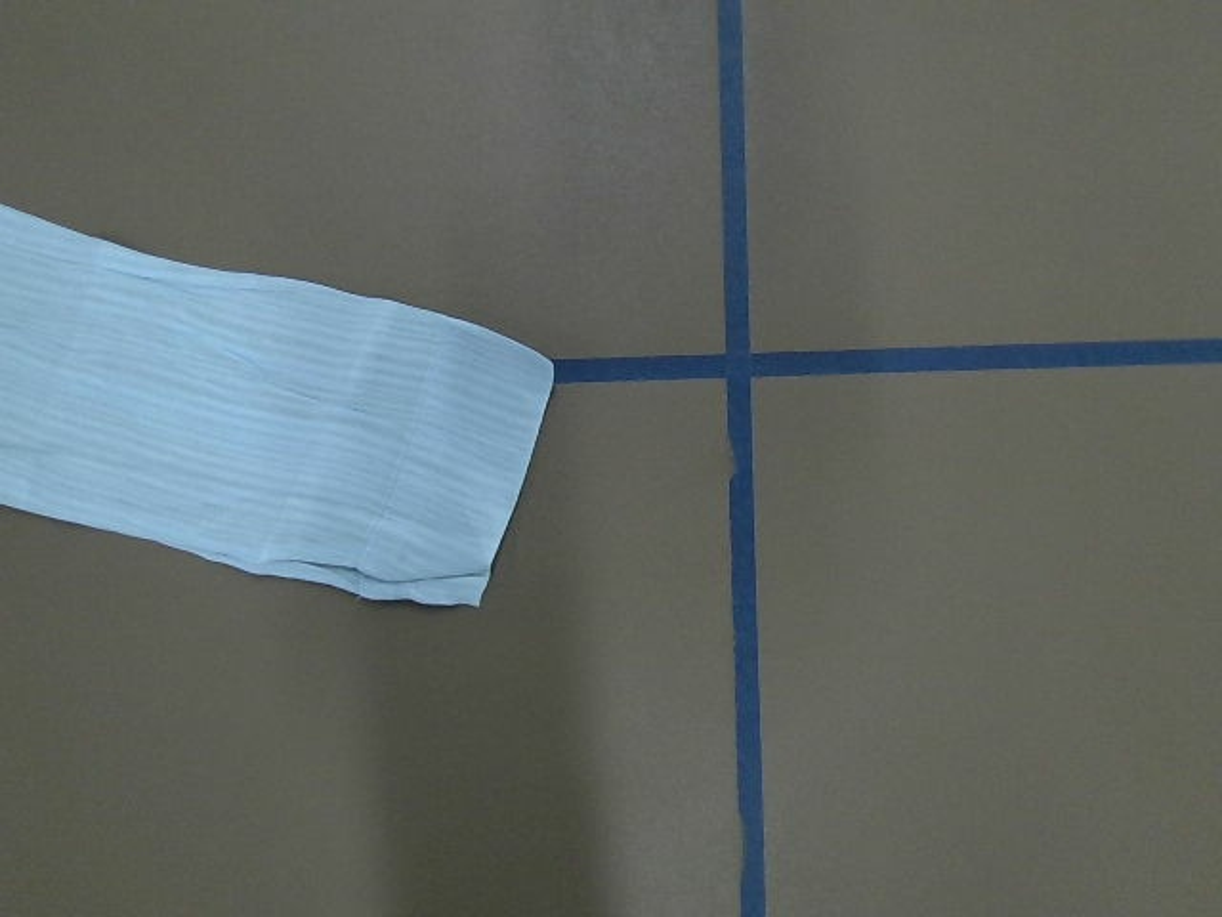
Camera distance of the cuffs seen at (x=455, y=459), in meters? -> 0.362 m.
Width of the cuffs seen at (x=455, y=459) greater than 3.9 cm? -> Yep
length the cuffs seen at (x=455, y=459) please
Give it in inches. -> It comes to about 4.4 in.
